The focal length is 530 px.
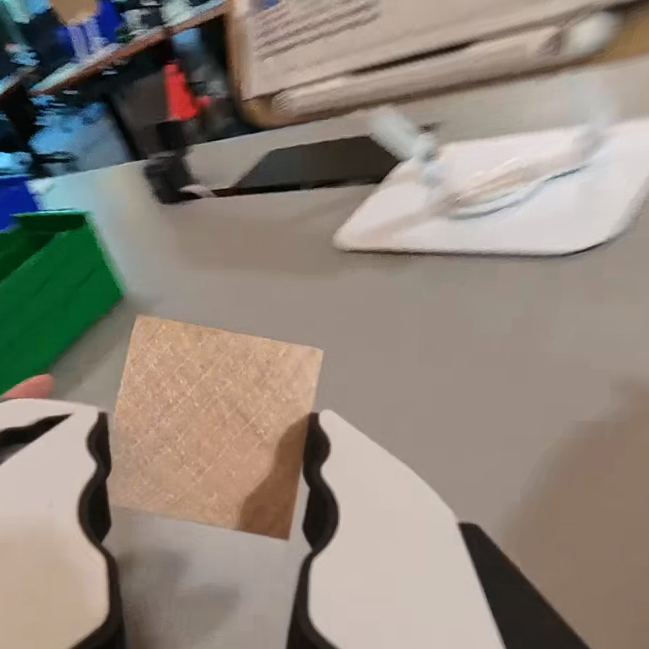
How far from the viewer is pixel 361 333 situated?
0.44m

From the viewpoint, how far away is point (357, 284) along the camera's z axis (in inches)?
19.44

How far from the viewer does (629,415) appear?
31.6 centimetres

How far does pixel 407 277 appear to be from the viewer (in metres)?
0.48

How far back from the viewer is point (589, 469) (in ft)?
0.97

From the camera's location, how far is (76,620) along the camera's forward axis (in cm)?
6.1

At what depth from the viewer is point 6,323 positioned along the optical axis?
517 millimetres

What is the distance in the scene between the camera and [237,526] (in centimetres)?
12.7

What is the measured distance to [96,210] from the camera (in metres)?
0.95
